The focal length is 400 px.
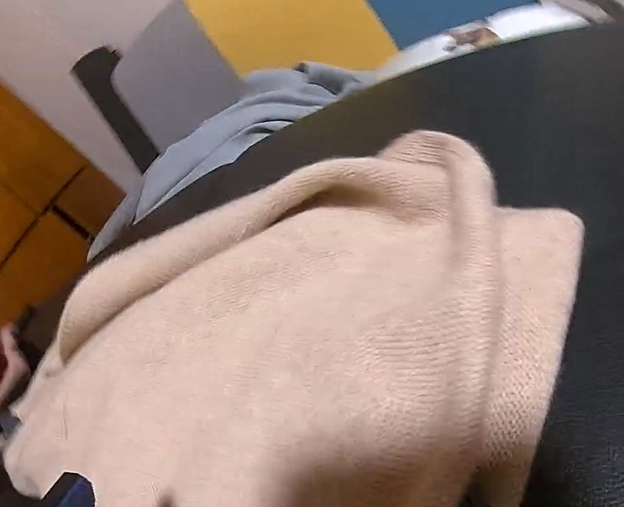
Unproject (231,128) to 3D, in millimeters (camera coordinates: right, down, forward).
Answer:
(-166, -284, 853)

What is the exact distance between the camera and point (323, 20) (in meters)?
0.84

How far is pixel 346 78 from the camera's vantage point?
855 millimetres

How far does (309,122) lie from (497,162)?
27.2 cm

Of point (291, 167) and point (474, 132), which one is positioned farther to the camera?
point (291, 167)

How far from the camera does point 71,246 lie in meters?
1.33

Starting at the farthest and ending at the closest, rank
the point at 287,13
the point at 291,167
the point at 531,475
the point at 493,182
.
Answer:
the point at 287,13
the point at 291,167
the point at 493,182
the point at 531,475

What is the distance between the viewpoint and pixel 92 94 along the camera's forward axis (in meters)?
1.17

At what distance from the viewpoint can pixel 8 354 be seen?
467 millimetres

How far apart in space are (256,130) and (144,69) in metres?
0.54

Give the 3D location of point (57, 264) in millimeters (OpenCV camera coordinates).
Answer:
(-914, -5, 1259)

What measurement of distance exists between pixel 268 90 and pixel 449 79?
596 millimetres

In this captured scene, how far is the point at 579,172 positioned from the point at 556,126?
0.188ft

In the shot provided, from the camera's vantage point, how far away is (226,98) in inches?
40.53

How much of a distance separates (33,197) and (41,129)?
350mm

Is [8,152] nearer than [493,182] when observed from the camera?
No

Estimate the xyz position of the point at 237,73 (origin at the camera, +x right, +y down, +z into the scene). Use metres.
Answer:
(-0.175, -0.485, 0.979)

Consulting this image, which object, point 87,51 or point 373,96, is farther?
point 87,51

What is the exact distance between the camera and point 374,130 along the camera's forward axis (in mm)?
360

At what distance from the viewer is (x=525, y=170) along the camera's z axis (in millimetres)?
219

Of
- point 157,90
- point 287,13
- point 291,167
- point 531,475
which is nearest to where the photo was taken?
point 531,475

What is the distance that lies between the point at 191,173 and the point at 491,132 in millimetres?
720

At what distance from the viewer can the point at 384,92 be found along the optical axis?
41.4 centimetres
